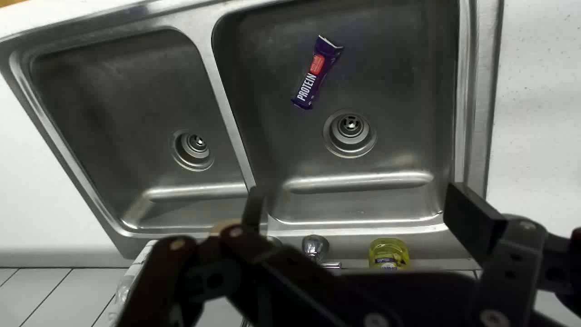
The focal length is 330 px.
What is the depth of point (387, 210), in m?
0.64
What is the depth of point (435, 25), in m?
0.53
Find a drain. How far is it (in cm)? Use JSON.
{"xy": [350, 136], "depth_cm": 68.8}
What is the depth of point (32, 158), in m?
0.75
